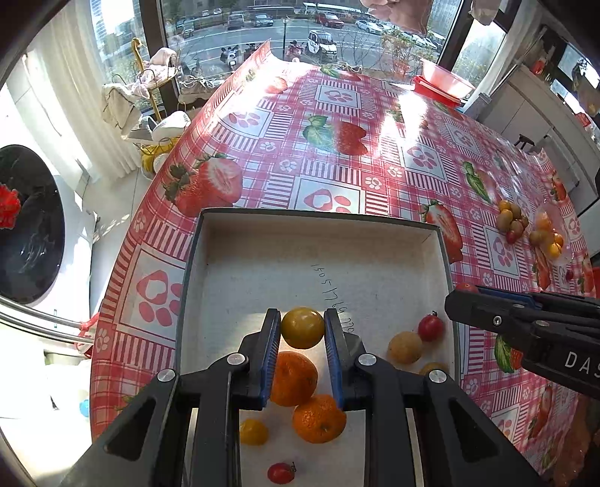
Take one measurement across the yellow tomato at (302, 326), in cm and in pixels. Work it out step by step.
Actual size ≈ 2.2 cm
Opposite edges: (302, 306), (302, 349)
Size in the image = 349 − 306 = 43 px
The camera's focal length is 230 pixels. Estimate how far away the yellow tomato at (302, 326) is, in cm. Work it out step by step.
Depth = focal length × actual size ÷ size in the image = 230 × 2.2 ÷ 43 = 11.8 cm
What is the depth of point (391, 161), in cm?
26.5
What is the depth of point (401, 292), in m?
0.19
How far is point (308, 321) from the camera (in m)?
0.11
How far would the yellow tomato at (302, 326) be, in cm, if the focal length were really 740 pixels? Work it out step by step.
Depth = focal length × actual size ÷ size in the image = 740 × 2.2 ÷ 43 = 37.9 cm
